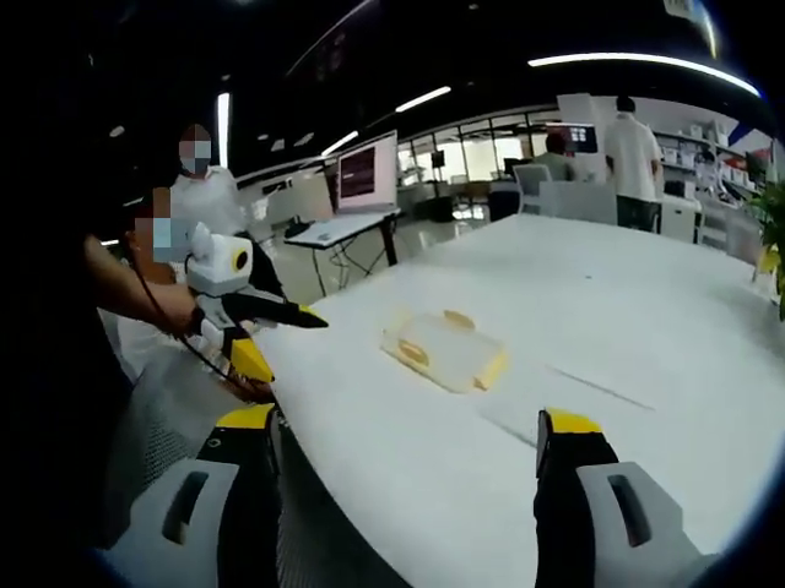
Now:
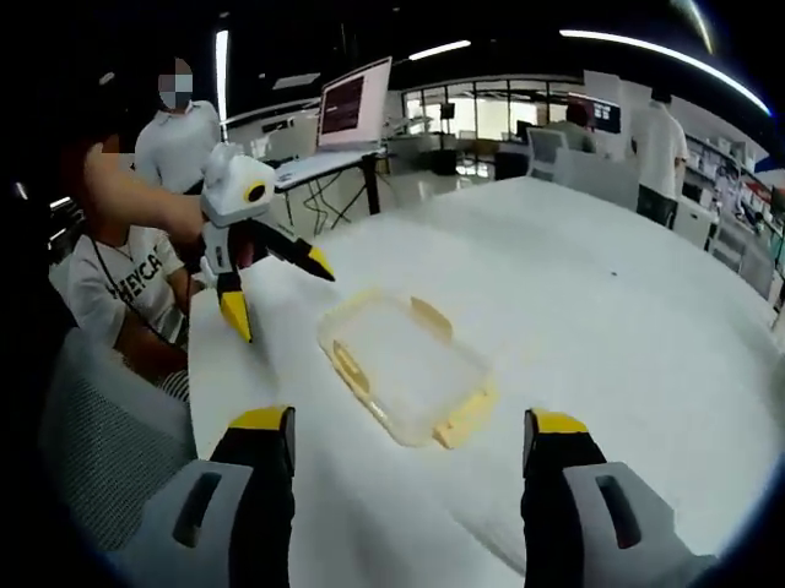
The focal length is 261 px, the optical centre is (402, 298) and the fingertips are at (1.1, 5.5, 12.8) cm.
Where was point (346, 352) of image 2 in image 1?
[410, 344]
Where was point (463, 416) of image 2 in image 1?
[491, 373]
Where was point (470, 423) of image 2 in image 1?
[496, 376]
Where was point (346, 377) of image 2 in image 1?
[408, 361]
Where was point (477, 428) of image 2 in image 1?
[502, 377]
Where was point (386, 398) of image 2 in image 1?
[439, 370]
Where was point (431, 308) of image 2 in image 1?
[459, 315]
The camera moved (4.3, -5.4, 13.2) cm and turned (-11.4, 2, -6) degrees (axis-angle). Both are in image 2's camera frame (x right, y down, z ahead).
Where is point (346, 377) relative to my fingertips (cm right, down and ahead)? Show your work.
In image 1: (408, 361)
Lens distortion: small
With the camera's turn undone = (408, 361) rotated by (11.4, -2, 6) degrees = (395, 308)
Parallax in y = 308 − 377 = -69 px
Pixels from centre = 308 − 298 = 10 px
Depth = (focal length × move down − pixels from centre × move ahead) / parallax = (261 × (-5.4) − 10 × 13.2) / (-69) = (-1409.4 − 132) / (-69) = -1541.4 / (-69) = 22.3 cm
Right of the camera ≈ -5.0 cm
Down from the camera ≈ 7.2 cm
From the fingertips = (right, down, depth) − fingertips = (-5.0, 7.2, 22.3) − (1.1, 5.5, 12.8) = (-6.1, 1.7, 9.5) cm
Would closing now pinch that exact spot? no
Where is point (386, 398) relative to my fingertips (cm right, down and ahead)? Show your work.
In image 1: (439, 370)
Lens distortion: small
With the camera's turn undone = (439, 370) rotated by (11.4, -2, 6) degrees = (424, 319)
Parallax in y = 319 − 398 = -79 px
Pixels from centre = 319 − 298 = 21 px
Depth = (focal length × move down − pixels from centre × move ahead) / parallax = (261 × (-5.4) − 21 × 13.2) / (-79) = (-1409.4 − 277.2) / (-79) = -1686.6 / (-79) = 21.3 cm
Right of the camera ≈ -1.3 cm
Down from the camera ≈ 8.8 cm
From the fingertips = (right, down, depth) − fingertips = (-1.3, 8.8, 21.3) − (1.1, 5.5, 12.8) = (-2.4, 3.3, 8.5) cm
Would closing now pinch that exact spot? no
